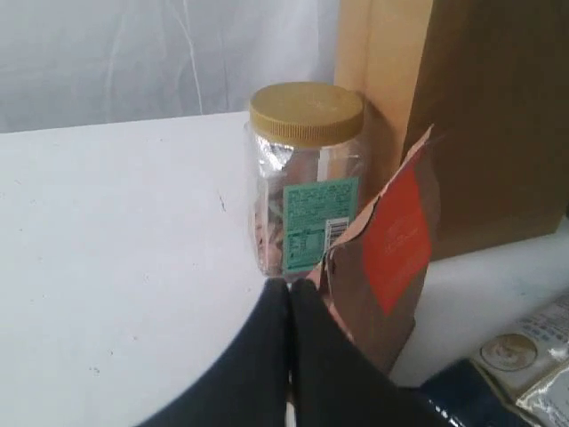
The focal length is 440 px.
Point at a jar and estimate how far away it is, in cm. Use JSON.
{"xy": [305, 150], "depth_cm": 33.0}
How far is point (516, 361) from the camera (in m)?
0.303
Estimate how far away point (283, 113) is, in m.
0.335
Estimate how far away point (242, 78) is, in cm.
78.3
